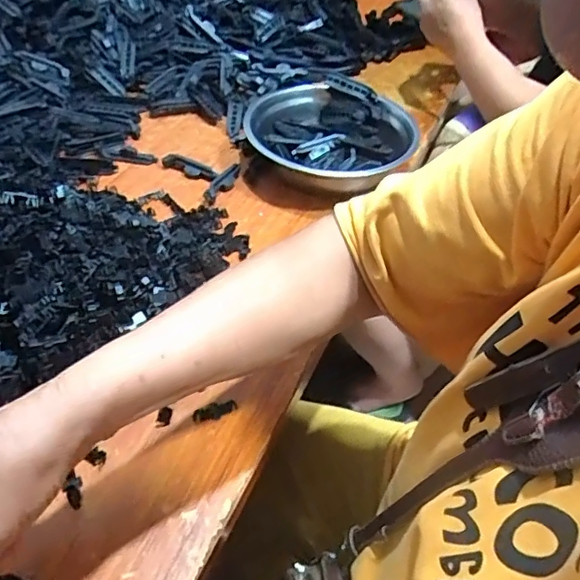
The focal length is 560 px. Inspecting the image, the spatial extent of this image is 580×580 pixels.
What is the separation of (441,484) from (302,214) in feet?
1.226

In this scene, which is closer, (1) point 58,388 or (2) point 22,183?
(1) point 58,388

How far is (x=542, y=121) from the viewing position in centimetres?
28.0

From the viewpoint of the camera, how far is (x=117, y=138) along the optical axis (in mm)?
712

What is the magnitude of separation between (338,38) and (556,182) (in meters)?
0.779

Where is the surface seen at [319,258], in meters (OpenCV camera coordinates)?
(0.019, -0.021, 0.373)

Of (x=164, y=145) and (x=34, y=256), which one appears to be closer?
(x=34, y=256)

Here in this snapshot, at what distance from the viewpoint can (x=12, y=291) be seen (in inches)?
17.17

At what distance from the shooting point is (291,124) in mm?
714

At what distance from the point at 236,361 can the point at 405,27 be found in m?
0.901

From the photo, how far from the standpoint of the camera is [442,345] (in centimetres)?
40.5

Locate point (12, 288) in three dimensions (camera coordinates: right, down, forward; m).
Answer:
(-0.218, -0.001, 0.438)

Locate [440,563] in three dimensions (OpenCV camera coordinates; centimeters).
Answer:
(7.7, 13.9, 28.4)

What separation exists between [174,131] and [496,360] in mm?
593

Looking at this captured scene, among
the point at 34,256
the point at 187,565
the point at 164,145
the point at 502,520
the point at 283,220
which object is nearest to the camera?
the point at 502,520

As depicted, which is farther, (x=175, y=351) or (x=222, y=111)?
(x=222, y=111)

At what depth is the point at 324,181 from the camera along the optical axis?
0.636 meters

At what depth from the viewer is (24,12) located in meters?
0.866

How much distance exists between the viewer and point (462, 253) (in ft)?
1.037

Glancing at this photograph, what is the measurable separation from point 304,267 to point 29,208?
0.255 meters

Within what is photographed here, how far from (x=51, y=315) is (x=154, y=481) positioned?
5.83 inches

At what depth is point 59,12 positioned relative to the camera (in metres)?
0.878

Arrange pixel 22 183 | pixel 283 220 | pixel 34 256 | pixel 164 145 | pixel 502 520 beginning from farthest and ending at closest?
1. pixel 164 145
2. pixel 283 220
3. pixel 22 183
4. pixel 34 256
5. pixel 502 520
